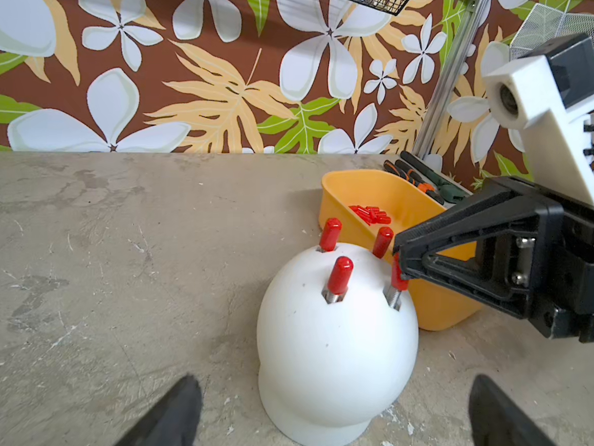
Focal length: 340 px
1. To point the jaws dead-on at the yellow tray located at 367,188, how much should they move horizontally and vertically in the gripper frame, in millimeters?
Aligning the claw with the yellow tray located at 367,188 in the tool frame takes 44 millimeters right and 135 millimeters down.
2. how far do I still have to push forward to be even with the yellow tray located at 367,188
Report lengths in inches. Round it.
17 inches in the pointing direction.
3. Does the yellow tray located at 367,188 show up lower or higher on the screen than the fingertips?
In the frame, the yellow tray located at 367,188 appears higher than the fingertips.
